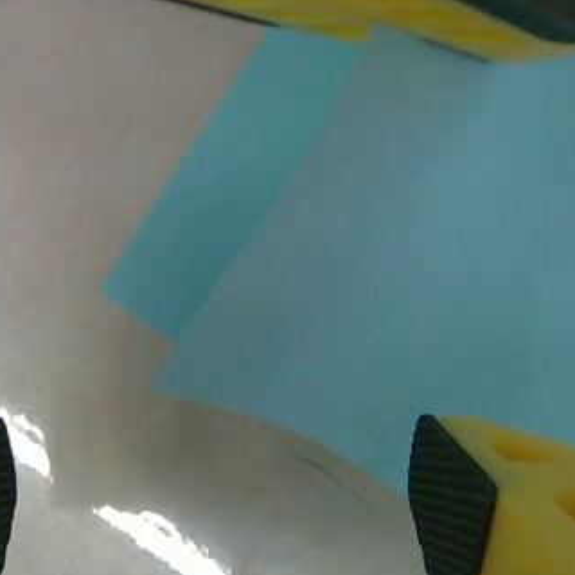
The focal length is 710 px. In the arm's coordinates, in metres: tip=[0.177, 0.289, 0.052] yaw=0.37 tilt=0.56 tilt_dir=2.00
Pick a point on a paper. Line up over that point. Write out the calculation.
Paper: pixel (270, 117)
Where the gripper would land: (219, 391)
Offset right in the picture ≈ 0.011 m
Offset up in the picture ≈ 0.053 m
Picture right, in the arm's axes = (cos(yaw), sin(yaw)) = (cos(0.37), sin(0.37)) = (0.932, 0.362)
Picture up, in the arm's axes = (-sin(yaw), cos(yaw)) = (-0.362, 0.932)
Move = offset right × picture right + offset up × picture up = 0.011 × (0.932, 0.362) + 0.053 × (-0.362, 0.932) = (-0.009, 0.053) m
Target = tip + move = (0.177, 0.289) + (-0.009, 0.053) = (0.168, 0.342) m
Distance to move = √((-0.009)² + 0.053²) = 0.054 m
Lined up already (within 0.02 m)? 0.054 ≥ 0.02, so no
